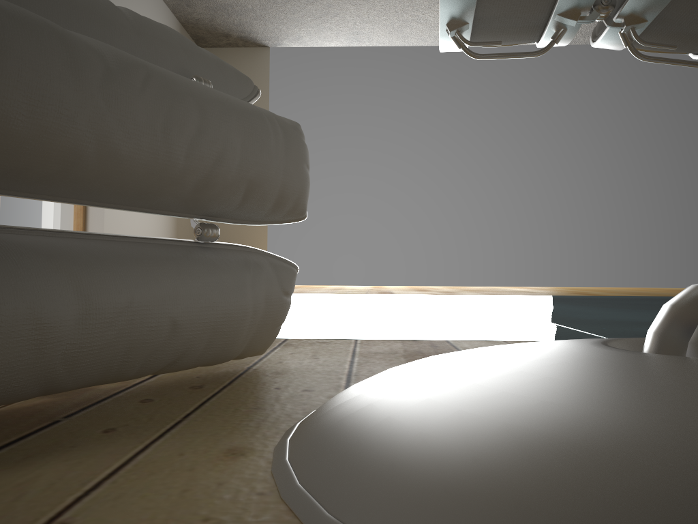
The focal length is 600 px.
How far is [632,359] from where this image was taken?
347 millimetres

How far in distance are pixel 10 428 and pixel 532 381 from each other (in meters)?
0.37

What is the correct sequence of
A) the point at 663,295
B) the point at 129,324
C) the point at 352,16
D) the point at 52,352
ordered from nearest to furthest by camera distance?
the point at 52,352, the point at 129,324, the point at 663,295, the point at 352,16

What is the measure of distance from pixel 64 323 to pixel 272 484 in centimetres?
21

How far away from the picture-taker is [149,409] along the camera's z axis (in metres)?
0.50

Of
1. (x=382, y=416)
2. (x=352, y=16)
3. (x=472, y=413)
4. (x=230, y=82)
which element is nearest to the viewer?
(x=472, y=413)

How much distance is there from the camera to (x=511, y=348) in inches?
17.4

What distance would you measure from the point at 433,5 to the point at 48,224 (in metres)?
3.59

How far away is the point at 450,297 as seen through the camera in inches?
118

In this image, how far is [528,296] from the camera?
10.7ft

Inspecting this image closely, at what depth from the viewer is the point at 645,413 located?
26 centimetres

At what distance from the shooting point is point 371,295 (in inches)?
131

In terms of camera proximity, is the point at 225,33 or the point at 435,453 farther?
the point at 225,33

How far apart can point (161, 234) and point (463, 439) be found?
5180mm

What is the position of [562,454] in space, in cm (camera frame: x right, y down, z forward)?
(9, 8, 24)

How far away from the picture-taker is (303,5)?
5.26 m

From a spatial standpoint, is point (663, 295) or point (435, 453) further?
point (663, 295)

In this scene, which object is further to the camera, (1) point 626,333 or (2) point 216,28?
(2) point 216,28

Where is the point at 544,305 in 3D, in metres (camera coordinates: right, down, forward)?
(0.74, 0.23, 2.29)

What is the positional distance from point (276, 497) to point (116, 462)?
0.38 ft

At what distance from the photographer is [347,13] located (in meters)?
5.42

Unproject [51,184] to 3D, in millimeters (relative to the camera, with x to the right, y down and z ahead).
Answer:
(-220, -44, 446)

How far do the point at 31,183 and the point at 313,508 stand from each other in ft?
1.02
